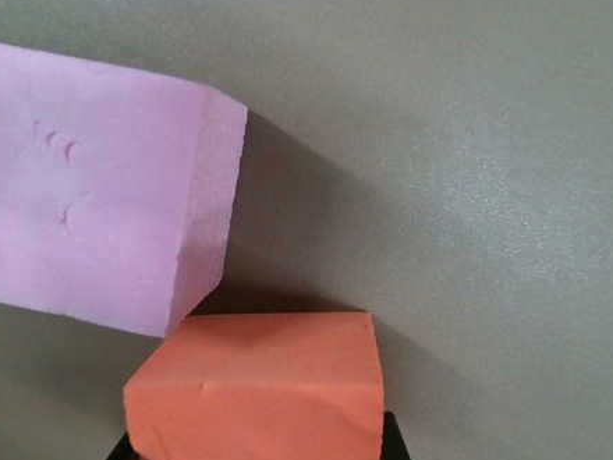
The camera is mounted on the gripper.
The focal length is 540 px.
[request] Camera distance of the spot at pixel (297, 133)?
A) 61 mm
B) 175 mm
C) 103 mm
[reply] B
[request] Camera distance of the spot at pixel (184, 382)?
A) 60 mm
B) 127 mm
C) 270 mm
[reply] B
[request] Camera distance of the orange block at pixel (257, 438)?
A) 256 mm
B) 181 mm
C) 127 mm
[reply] C
